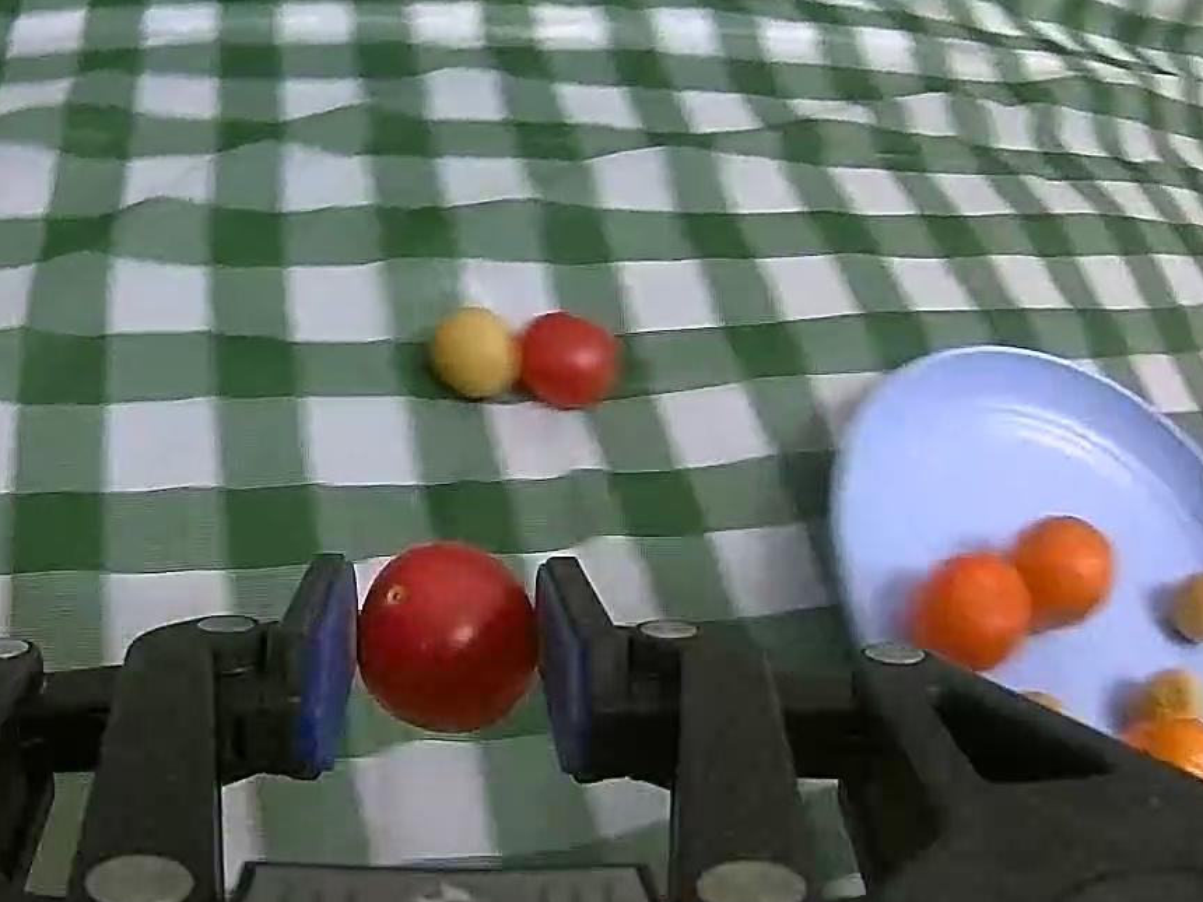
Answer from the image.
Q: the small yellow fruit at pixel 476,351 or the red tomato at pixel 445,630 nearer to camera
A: The red tomato is closest.
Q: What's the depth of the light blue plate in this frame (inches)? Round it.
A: 14 inches from the camera.
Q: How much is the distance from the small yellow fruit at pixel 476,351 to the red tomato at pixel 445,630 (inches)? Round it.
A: 8 inches or so.
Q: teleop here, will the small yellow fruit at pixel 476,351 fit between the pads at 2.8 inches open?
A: yes
